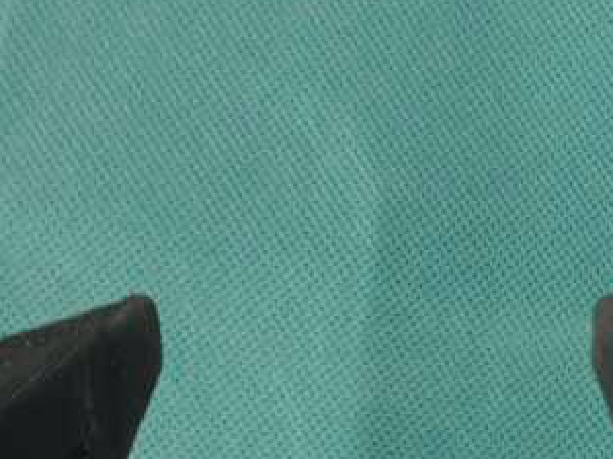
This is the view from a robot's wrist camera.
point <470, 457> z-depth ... 22.2 centimetres
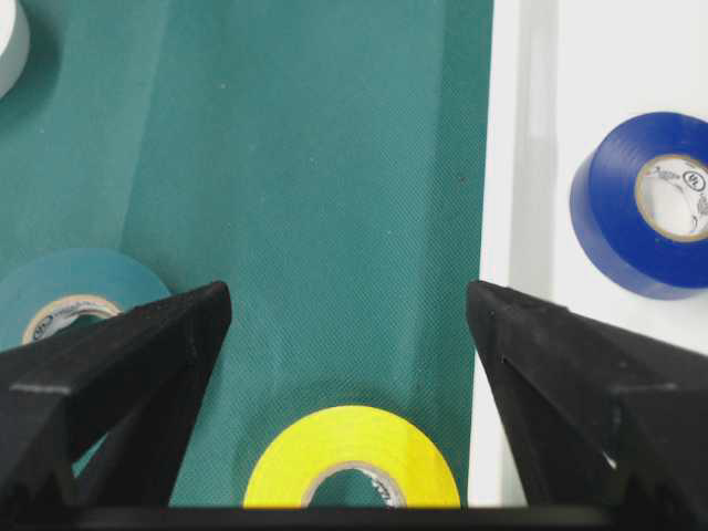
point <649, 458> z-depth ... 7.8 centimetres
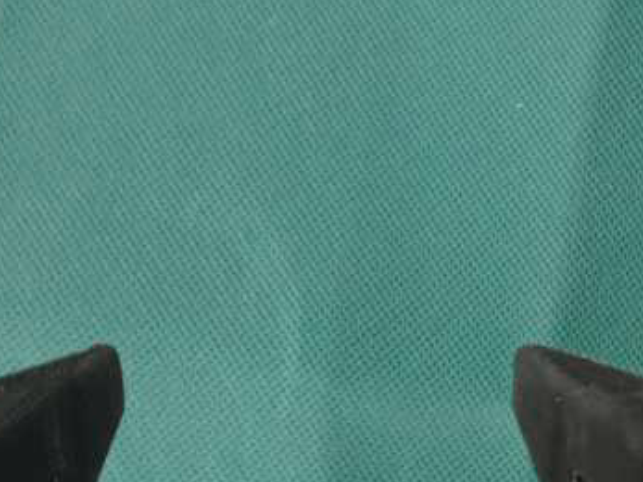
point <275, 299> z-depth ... 23.1 centimetres
